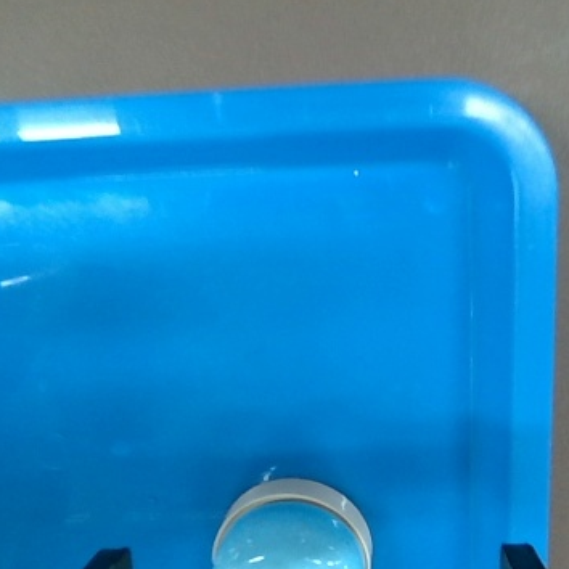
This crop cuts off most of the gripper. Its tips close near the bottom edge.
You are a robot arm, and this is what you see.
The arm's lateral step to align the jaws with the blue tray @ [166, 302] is 2.4 inches left.
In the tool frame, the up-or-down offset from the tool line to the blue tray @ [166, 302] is 2.4 inches up.
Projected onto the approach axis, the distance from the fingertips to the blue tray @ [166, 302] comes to 3.3 inches.
